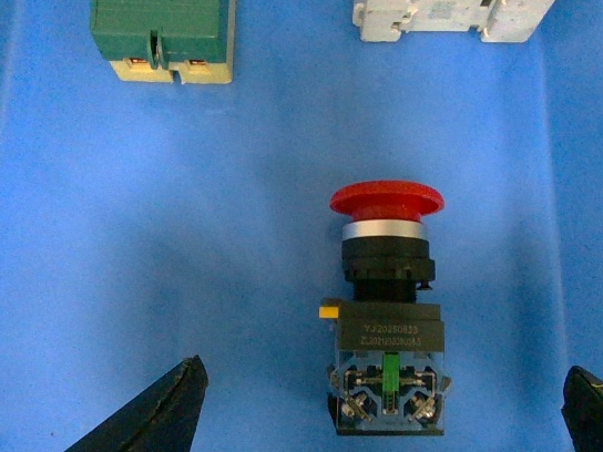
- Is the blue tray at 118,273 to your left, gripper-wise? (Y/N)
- Y
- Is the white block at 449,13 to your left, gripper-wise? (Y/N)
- N
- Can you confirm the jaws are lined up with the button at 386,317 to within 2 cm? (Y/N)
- Y
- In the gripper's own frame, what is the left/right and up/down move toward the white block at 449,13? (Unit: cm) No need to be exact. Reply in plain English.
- To line the gripper up with the white block at 449,13 in its own frame, it should move 4 cm right and 7 cm up.
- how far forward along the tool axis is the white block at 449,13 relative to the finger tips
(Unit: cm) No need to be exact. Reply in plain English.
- Ignoring sideways offset, the white block at 449,13 is ahead of the fingertips along the gripper's axis by 12 cm.
